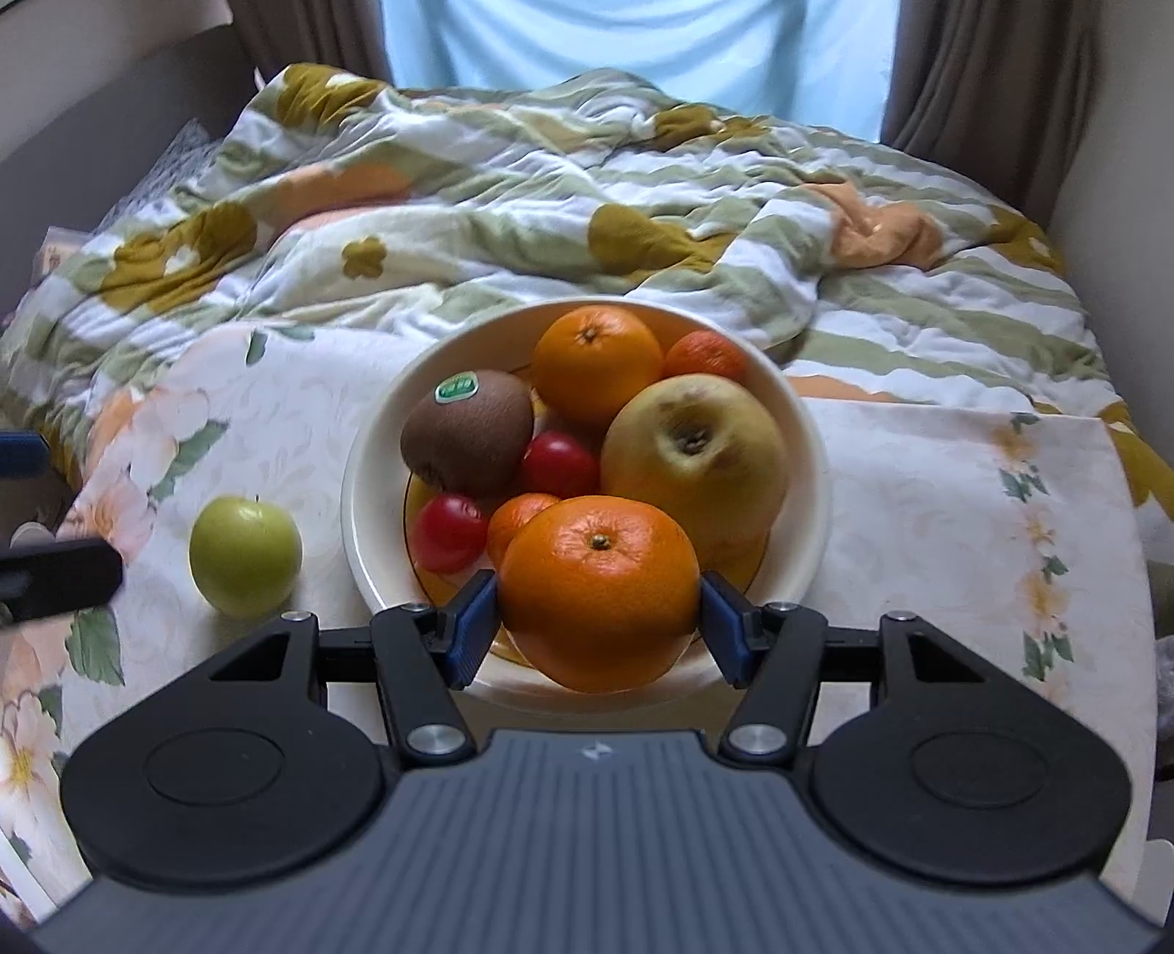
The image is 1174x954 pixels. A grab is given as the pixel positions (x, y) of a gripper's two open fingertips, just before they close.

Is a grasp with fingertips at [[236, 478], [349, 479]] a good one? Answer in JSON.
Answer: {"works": false, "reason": "misses"}

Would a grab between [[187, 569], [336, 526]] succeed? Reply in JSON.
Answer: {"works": true}

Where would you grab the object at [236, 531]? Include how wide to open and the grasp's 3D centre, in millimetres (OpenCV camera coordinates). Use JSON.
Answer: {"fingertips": [[211, 634], [304, 501]], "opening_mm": 77, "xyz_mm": [-149, 52, 205]}

